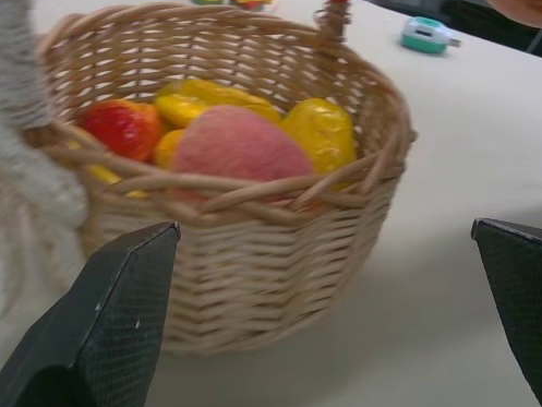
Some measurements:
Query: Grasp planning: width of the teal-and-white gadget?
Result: 0.049 m or so.
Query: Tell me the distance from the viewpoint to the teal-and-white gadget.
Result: 0.606 m.
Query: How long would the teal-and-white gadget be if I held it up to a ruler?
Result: Best guess, 0.088 m.
